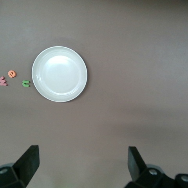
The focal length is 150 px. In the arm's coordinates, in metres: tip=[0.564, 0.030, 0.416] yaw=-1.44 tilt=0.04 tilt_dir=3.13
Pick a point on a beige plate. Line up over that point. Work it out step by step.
Beige plate: at (59, 73)
Where the gripper would land: (91, 93)
Error right in the image ≈ -0.116 m
Error up in the image ≈ 0.077 m
Image right, in the arm's axes = (cos(yaw), sin(yaw)) = (cos(-1.44), sin(-1.44)) = (0.130, -0.991)
Image up, in the arm's axes = (-sin(yaw), cos(yaw)) = (0.991, 0.130)
Move = error right · image right + error up · image up = -0.116 · (0.130, -0.991) + 0.077 · (0.991, 0.130) = (0.061, 0.125) m
Target = tip + move = (0.564, 0.030) + (0.061, 0.125) = (0.625, 0.155) m
Distance to move = √(0.061² + 0.125²) = 0.139 m
Lined up before moving (within 0.02 m)? 0.139 ≥ 0.02, so no
